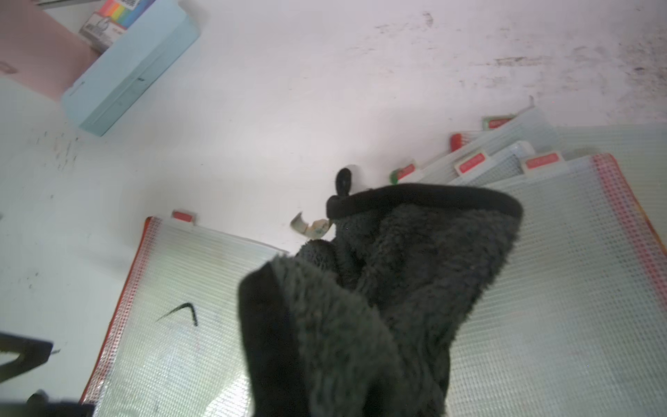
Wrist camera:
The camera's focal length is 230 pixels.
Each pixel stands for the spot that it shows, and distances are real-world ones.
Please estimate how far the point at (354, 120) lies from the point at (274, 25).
Just about 0.169 metres.

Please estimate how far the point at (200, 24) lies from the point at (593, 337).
Just about 0.525 metres.

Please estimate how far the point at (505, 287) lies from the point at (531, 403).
Just about 0.079 metres.

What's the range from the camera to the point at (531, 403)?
Maybe 0.177 metres.

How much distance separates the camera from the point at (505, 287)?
The depth is 0.194 metres.

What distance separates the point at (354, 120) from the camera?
Close to 0.250 metres.

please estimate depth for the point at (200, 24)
Its depth is about 0.323 metres.

